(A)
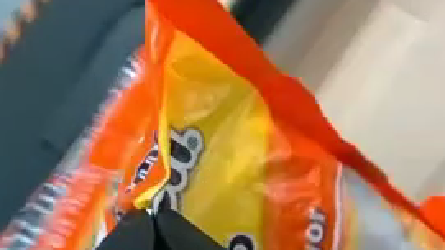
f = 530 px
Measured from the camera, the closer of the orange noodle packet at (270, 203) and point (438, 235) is the orange noodle packet at (270, 203).
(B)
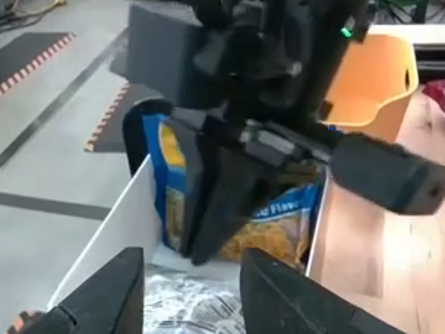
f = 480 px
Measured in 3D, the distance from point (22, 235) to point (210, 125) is 162.8 centimeters.
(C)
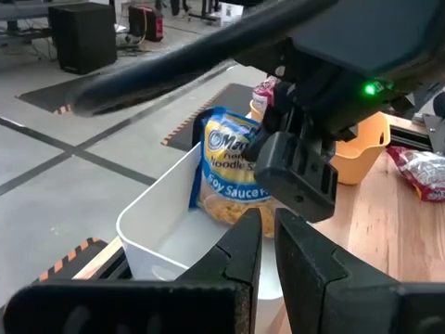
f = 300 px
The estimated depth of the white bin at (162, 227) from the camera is 30.1 centimeters.
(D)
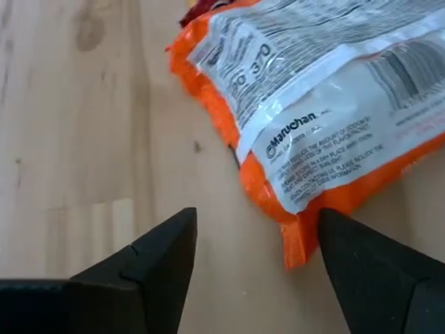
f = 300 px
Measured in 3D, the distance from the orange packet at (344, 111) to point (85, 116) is 12.7 centimeters.
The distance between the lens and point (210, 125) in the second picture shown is 24.0 centimeters.
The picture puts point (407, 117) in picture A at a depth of 24.2 centimeters.
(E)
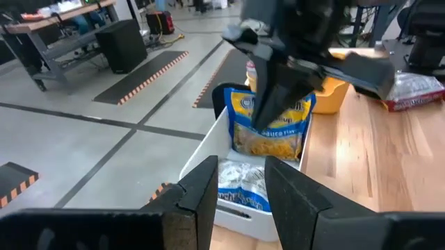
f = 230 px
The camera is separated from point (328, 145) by 39.3 centimeters.
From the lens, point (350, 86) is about 52.3 centimeters away.
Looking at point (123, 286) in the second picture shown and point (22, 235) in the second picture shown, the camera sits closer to point (123, 286) in the second picture shown.
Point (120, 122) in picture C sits 230.3 centimeters from the camera.
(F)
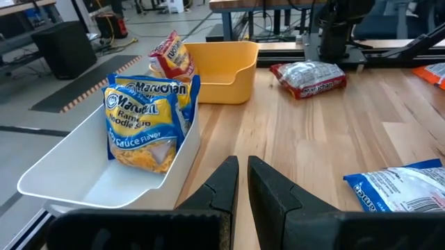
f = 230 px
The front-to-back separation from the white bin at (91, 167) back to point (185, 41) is 325.9 centimeters.
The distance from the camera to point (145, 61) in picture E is 333.1 centimeters.
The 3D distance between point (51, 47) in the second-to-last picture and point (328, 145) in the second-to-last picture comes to 342.2 centimeters.
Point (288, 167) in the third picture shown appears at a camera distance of 16.2 centimeters.
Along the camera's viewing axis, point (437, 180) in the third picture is 41.4 centimeters out.
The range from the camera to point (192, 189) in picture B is 25.3 centimeters.
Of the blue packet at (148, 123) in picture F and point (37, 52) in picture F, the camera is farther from point (37, 52) in picture F.
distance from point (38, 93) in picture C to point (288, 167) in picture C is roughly 294.3 centimeters
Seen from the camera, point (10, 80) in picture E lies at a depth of 351.0 centimeters.
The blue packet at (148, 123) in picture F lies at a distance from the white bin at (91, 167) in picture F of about 10.9 centimeters.
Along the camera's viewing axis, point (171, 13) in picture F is 530.5 centimeters out.
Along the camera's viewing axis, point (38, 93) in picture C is 258.3 centimeters out.
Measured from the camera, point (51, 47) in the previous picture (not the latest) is 272.2 centimeters away.
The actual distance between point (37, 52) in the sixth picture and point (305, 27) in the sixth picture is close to 336.9 centimeters.
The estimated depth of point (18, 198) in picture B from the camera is 185.0 centimeters.
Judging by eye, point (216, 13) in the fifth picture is 503.6 centimeters from the camera.
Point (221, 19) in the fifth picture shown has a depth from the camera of 461.8 centimeters.
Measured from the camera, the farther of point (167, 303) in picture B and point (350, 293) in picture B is point (350, 293) in picture B.
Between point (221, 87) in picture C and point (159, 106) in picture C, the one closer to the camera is point (159, 106) in picture C.
